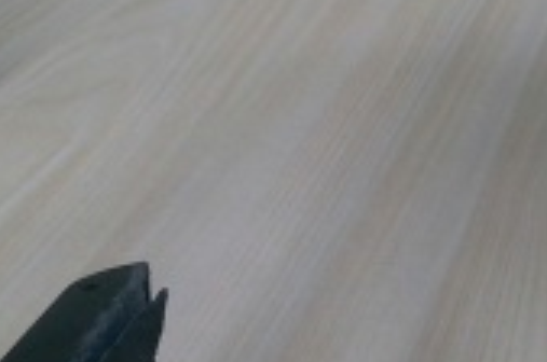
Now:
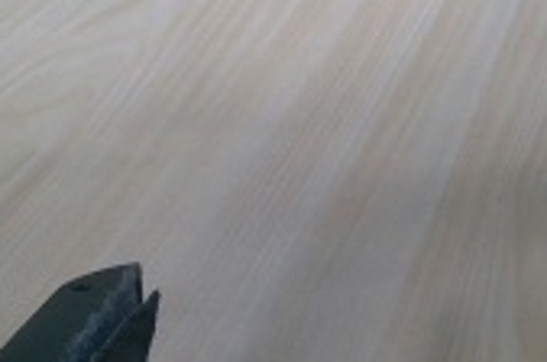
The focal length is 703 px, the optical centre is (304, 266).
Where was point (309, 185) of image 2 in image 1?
[344, 187]
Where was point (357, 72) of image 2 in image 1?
[393, 74]
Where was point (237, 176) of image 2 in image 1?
[273, 174]
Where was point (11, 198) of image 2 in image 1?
[45, 185]
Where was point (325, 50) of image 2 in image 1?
[361, 49]
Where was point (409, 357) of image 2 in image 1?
out of view
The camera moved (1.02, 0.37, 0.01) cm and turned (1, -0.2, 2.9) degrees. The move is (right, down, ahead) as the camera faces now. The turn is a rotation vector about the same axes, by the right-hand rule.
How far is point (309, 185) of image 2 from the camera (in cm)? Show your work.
Same point in image 1: (344, 187)
Lens distortion: small
Without the rotation = (344, 187) rotated by (-1, 0.2, -2.9) degrees = (343, 197)
Parallax in x = 343 − 309 = 34 px
Pixels from centre = 343 − 304 = 39 px
Depth = (focal length × move right − pixels from centre × move ahead) ÷ parallax = (703 × 1.02 − 39 × 0.01) ÷ 34 = (717.06 − 0.39) ÷ 34 = 716.67 ÷ 34 = 21.1 cm
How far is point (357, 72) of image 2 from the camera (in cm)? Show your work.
Same point in image 1: (393, 74)
Lens distortion: small
Without the rotation = (393, 74) rotated by (-1, 0.2, -2.9) degrees = (386, 83)
Parallax in x = 386 − 357 = 29 px
Pixels from centre = 386 − 304 = 82 px
Depth = (focal length × move right − pixels from centre × move ahead) ÷ parallax = (703 × 1.02 − 82 × 0.01) ÷ 29 = (717.06 − 0.82) ÷ 29 = 716.24 ÷ 29 = 24.7 cm
